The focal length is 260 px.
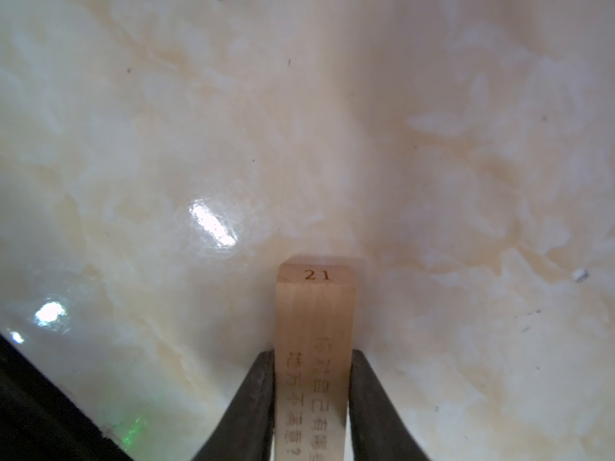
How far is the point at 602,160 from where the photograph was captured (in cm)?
8.2

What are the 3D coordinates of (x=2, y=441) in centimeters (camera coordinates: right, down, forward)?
(-11.6, 7.5, 10.0)

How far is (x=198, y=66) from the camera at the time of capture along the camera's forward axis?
73 millimetres

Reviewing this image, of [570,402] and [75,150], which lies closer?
[75,150]

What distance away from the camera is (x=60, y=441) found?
10.0cm

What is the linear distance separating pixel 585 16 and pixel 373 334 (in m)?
0.112

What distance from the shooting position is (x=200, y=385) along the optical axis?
0.097 meters

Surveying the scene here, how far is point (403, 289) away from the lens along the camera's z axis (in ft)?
0.296

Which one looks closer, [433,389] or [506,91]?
[506,91]

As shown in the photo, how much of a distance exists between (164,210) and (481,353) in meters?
0.121

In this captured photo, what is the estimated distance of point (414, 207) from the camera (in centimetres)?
8.4

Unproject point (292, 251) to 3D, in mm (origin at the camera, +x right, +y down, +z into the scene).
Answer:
(-5, 6, 86)

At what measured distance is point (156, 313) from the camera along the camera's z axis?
91 mm

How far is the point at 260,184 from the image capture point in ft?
0.266

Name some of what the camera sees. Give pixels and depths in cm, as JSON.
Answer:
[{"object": "plain tan bar", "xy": [315, 319], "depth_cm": 7.7}]

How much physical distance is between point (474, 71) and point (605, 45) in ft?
0.129

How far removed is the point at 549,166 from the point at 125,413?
17.0 centimetres
